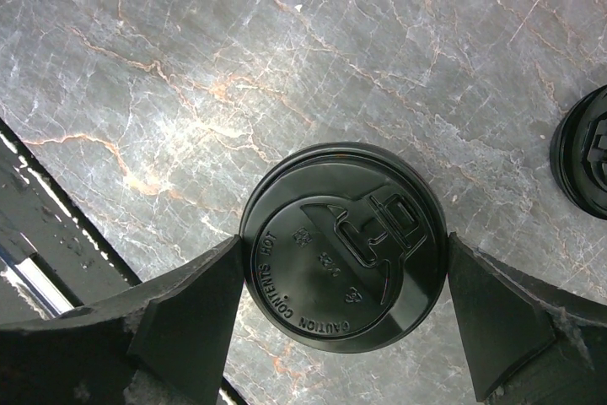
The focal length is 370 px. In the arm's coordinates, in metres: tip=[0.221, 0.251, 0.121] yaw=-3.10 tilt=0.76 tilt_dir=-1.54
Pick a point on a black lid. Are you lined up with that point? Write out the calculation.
Black lid: at (342, 227)
Going straight down, the gripper lands at: (345, 244)
Offset right in the picture ~ -0.001 m
Offset up in the picture ~ 0.009 m
Picture right, in the arm's axes = (cos(yaw), sin(yaw)) = (cos(-3.10), sin(-3.10)) = (-0.999, -0.042)
Picture up, in the arm's axes = (-sin(yaw), cos(yaw)) = (0.042, -0.999)
Move = offset right * picture right + offset up * picture up = -0.001 * (-0.999, -0.042) + 0.009 * (0.042, -0.999) = (0.001, -0.009) m
Target = tip + move = (0.221, 0.251) + (0.001, -0.009) = (0.222, 0.242) m
Distance to move = sqrt(0.001**2 + (-0.009)**2) = 0.009 m
Lined up (within 0.02 m)? 0.009 < 0.02, so yes
